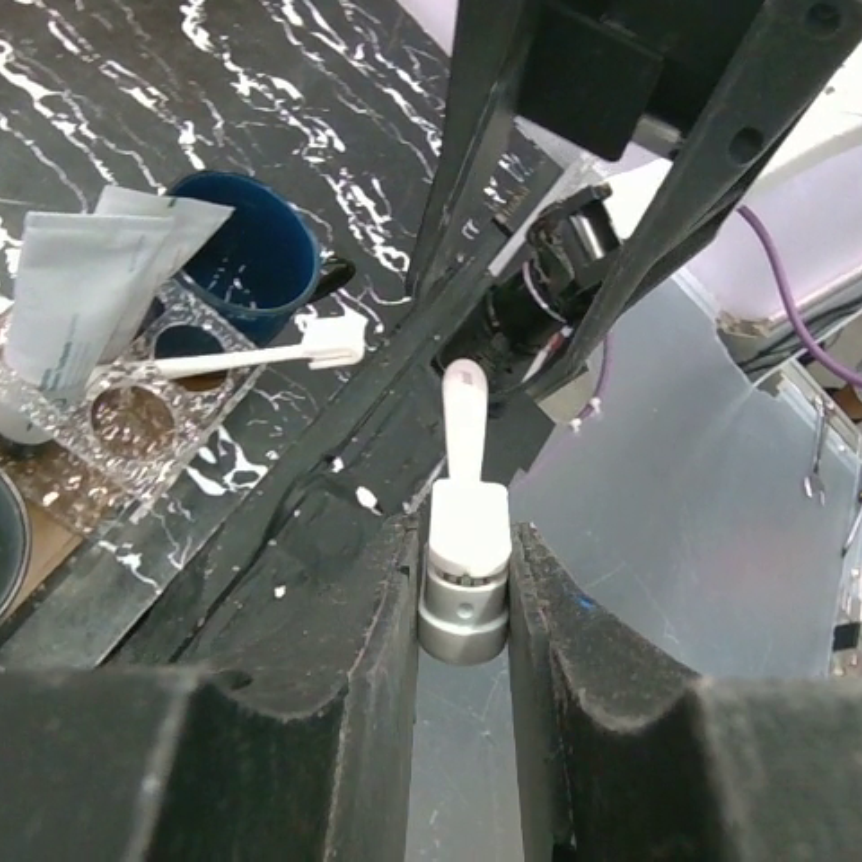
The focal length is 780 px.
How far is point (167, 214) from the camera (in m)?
0.304
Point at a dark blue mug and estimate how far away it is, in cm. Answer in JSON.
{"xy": [257, 273], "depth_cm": 47.2}
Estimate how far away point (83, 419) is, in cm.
32.8
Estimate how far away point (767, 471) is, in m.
0.829
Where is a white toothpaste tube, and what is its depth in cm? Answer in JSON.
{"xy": [88, 252], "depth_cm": 27.4}
